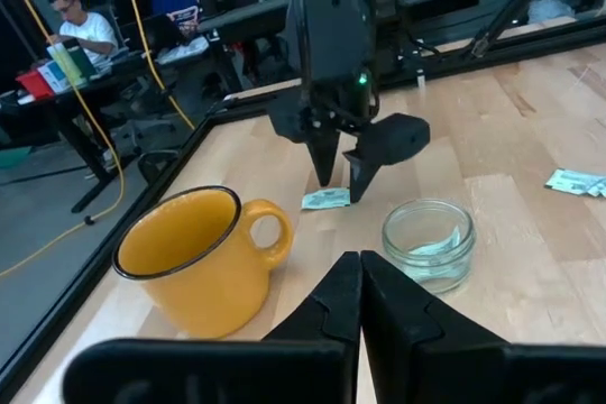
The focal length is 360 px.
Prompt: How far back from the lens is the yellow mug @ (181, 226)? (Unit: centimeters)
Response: 35 centimeters

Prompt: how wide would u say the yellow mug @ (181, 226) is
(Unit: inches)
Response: 5 inches

